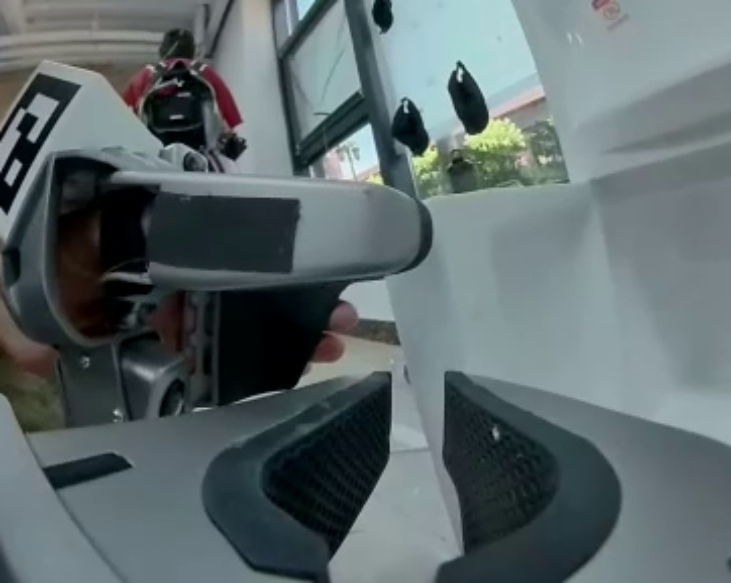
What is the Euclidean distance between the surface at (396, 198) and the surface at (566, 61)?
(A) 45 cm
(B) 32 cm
(B) 32 cm
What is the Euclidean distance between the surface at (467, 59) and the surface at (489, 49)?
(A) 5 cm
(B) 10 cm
(B) 10 cm
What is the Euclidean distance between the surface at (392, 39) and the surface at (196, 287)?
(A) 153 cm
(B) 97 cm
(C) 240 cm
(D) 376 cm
(A) 153 cm
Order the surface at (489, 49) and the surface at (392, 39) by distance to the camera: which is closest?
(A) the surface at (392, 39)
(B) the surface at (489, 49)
(B) the surface at (489, 49)
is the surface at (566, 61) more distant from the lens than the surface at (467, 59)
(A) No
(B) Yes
(A) No
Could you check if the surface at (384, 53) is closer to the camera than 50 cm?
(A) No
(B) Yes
(A) No
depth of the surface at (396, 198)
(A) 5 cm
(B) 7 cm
(B) 7 cm
